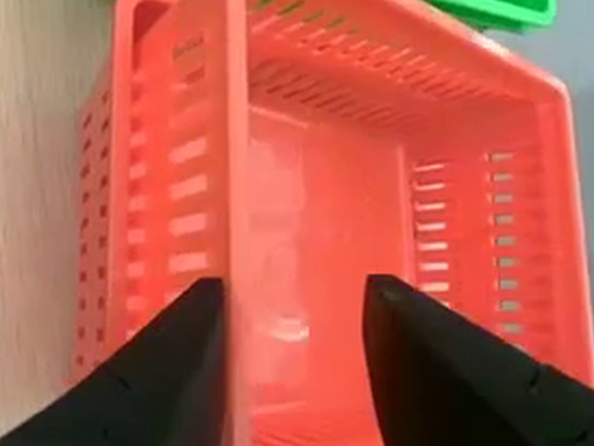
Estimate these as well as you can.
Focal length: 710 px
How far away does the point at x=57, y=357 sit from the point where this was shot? 18.6 cm
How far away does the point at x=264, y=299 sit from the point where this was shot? 22.2 cm
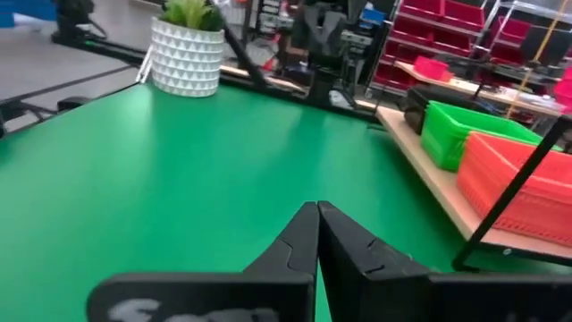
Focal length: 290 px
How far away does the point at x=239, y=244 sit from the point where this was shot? 27.6 cm
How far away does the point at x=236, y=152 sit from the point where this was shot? 41.9 cm
